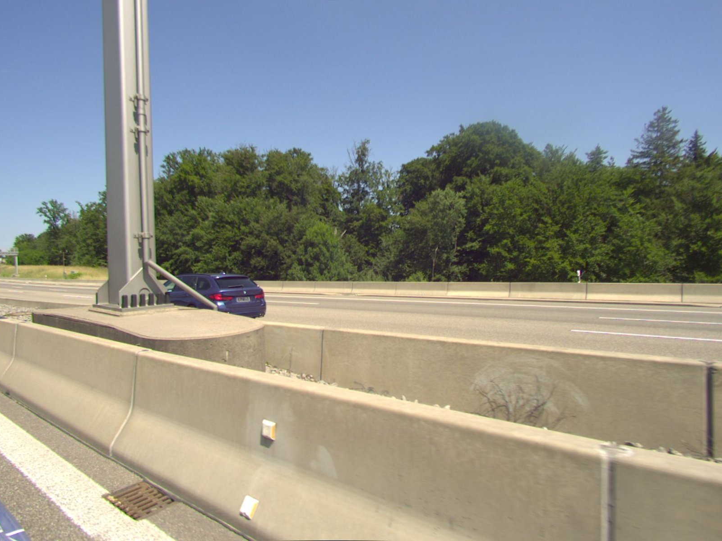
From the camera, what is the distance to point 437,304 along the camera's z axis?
20.5m

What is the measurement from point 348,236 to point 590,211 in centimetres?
3542

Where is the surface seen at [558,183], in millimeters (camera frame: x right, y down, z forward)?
(22160, -9523, 52092)

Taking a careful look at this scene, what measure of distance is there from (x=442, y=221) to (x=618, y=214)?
18086mm

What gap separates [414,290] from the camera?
27.1 metres

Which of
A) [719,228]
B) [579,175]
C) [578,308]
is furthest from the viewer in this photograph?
[579,175]

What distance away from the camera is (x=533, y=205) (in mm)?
55421

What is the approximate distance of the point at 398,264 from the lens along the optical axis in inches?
2578

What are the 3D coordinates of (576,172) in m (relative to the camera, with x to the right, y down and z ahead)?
(24.78, -10.98, 53.44)

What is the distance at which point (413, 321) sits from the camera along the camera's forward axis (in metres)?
13.6

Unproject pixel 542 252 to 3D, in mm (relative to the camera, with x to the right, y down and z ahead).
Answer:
(19144, -1848, 48811)

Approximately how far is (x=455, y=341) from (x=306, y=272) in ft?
11.9

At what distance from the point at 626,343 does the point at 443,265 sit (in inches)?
1867

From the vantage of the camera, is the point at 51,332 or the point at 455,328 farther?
the point at 455,328

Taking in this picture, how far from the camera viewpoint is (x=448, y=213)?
5576cm

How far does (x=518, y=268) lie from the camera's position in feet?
174

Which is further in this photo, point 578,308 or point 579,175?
point 579,175

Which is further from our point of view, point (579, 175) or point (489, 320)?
point (579, 175)

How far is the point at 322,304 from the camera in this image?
32.0 feet

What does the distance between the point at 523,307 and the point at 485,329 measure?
7.69 metres

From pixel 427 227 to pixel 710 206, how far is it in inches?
1121

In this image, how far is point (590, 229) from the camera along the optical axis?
51.0 meters

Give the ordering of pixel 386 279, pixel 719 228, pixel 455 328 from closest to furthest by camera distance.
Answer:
pixel 455 328, pixel 719 228, pixel 386 279
